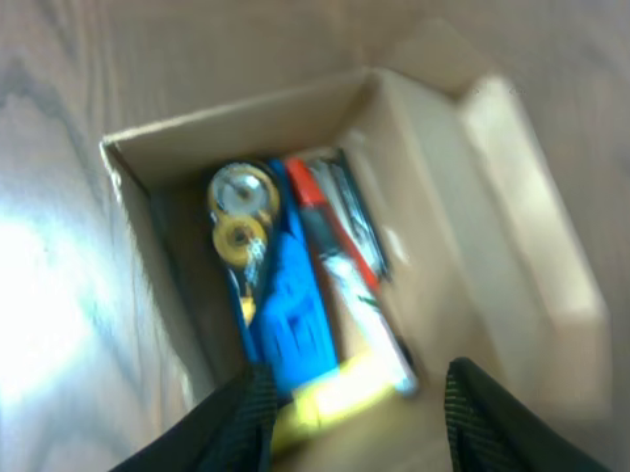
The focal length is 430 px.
> Which way should I jog the tool to line it up with the bright glare at (15,328), left or right?
Left.
> How far does the arm still need to advance before the fingertips are even with the bright glare at (15,328)? Answer in m.
0.123 m.
